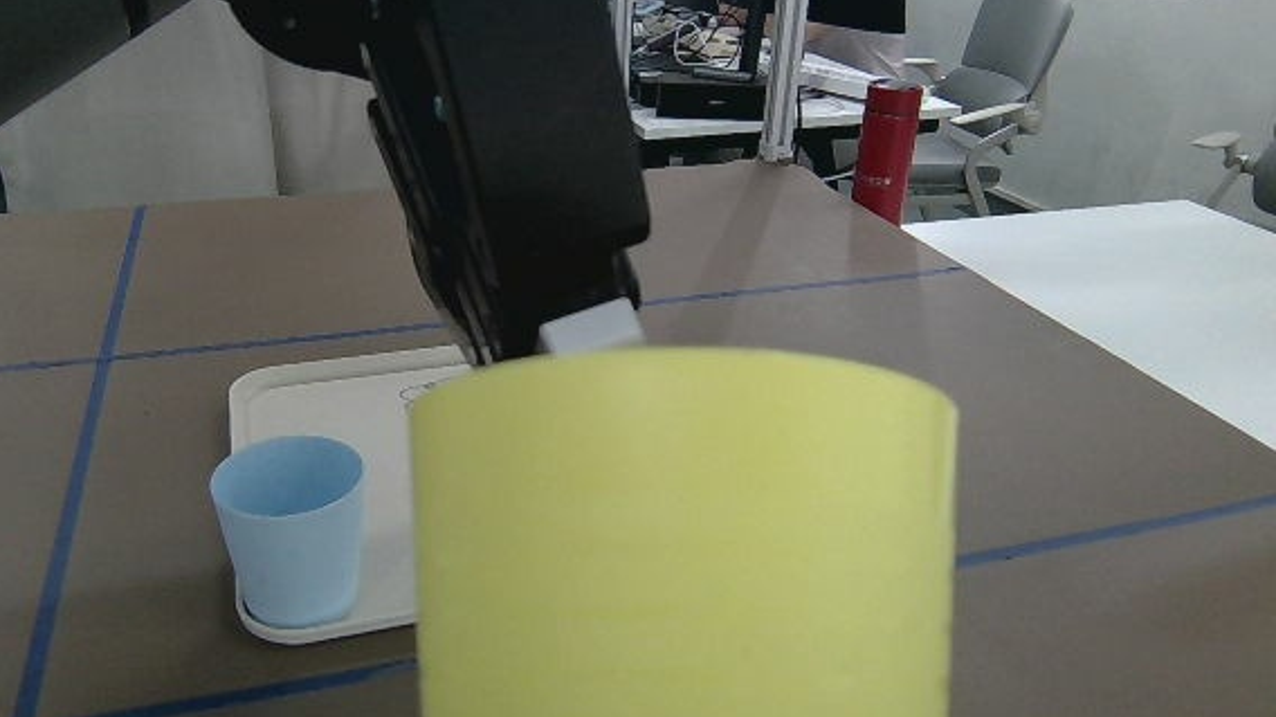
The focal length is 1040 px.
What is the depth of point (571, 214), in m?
0.180
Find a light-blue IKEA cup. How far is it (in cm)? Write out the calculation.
Location: (290, 491)
Endpoints: (286, 437), (286, 628)
Apparent size = 628 − 437 = 191 px
Real size ≈ 10.0 cm
Depth = focal length × real size ÷ apparent size = 1040 × 10.0 ÷ 191 = 54.5 cm
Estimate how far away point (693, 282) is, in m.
0.992
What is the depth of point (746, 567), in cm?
12.0
